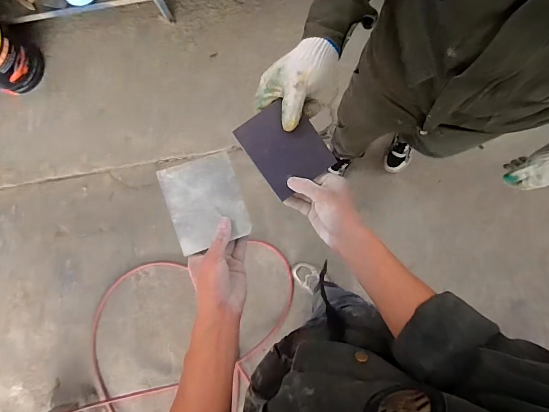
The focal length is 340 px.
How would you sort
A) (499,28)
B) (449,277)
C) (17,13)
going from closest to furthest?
1. (499,28)
2. (449,277)
3. (17,13)

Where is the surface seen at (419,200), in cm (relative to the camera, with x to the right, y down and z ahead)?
(60.0, -2.5, 140.2)

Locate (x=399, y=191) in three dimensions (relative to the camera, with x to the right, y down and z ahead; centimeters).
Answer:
(52.4, -6.0, 142.4)

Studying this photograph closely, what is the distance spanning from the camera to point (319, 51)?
1.463 feet

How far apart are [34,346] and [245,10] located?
1.730 metres

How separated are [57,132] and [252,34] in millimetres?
1051

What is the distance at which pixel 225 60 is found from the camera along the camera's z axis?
5.137 ft

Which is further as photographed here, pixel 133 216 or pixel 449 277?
pixel 133 216

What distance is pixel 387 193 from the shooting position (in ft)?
4.714

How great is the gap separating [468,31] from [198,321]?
1.552ft

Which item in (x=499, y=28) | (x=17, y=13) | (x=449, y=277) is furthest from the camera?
(x=17, y=13)

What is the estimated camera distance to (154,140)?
1.582m

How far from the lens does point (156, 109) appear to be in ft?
5.188

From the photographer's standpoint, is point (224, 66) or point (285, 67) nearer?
point (285, 67)

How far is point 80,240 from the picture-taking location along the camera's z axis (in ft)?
4.984

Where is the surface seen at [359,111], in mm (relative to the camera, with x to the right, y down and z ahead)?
(199, -221, 787)

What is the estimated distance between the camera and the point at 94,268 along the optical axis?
154.2 centimetres

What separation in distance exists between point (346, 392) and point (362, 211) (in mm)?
1177

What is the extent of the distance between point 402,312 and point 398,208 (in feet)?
3.519

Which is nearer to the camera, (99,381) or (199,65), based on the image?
(99,381)

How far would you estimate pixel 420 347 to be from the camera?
395mm

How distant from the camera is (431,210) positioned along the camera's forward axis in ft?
4.565

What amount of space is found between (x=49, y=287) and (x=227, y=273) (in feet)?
4.701
